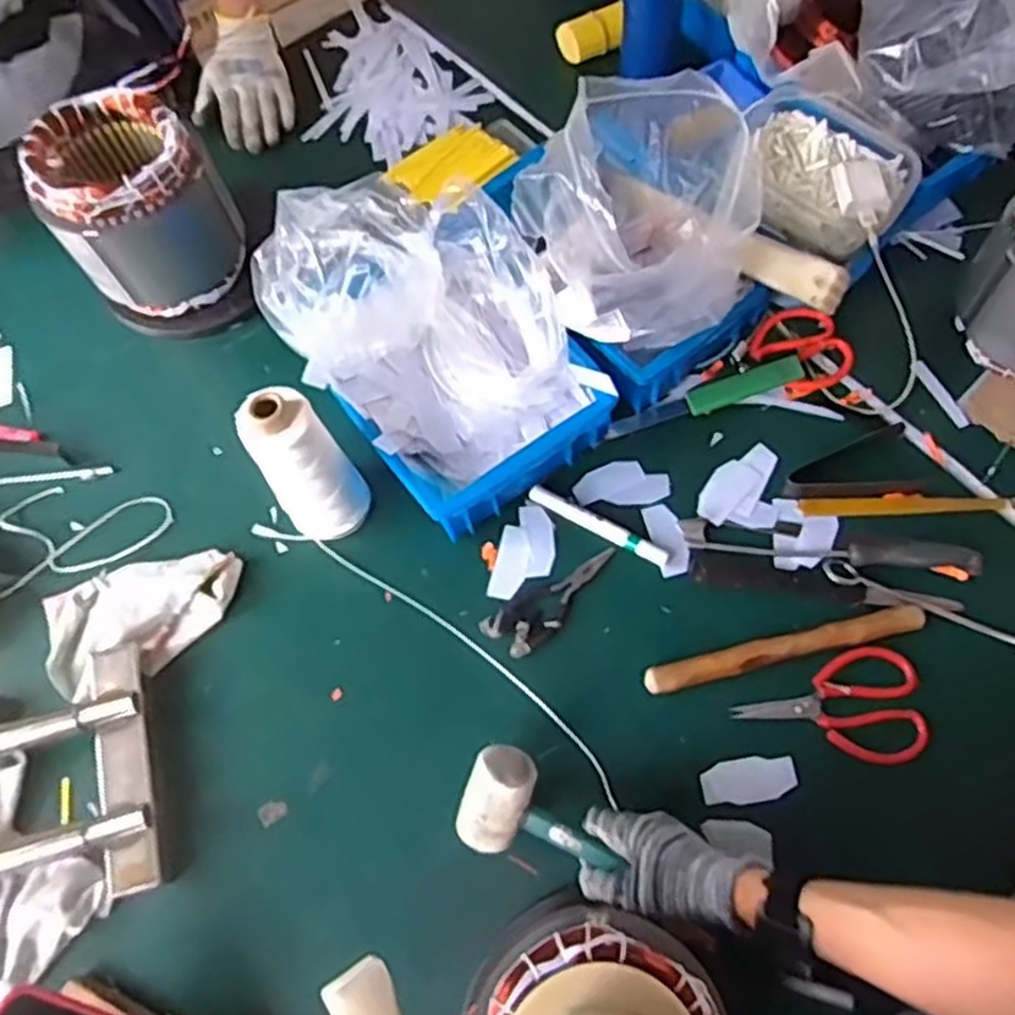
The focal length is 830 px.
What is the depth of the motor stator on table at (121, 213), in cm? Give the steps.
Edge pixels: (58, 104), (235, 322)
Actual span parallel to the image plane ≈ 27.5 cm
Apparent span = sqrt((235 - 58)^2 + (322 - 104)^2) = 281 px
Distance from the camera = focal length * actual span / apparent span = 830 * 27.5 / 281 = 81.2 cm
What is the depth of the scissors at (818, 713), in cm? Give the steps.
Edge pixels: (740, 705), (911, 762)
Actual span parallel to the image plane ≈ 15.3 cm
Apparent span = sqrt((911 - 740)^2 + (762 - 705)^2) = 180 px
Distance from the camera = focal length * actual span / apparent span = 830 * 15.3 / 180 = 70.5 cm
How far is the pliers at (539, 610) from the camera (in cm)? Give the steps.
Edge pixels: (505, 638), (608, 548)
Actual span parallel to the image plane ≈ 12.2 cm
Apparent span = sqrt((608 - 505)^2 + (638 - 548)^2) = 137 px
Distance from the camera = focal length * actual span / apparent span = 830 * 12.2 / 137 = 73.9 cm
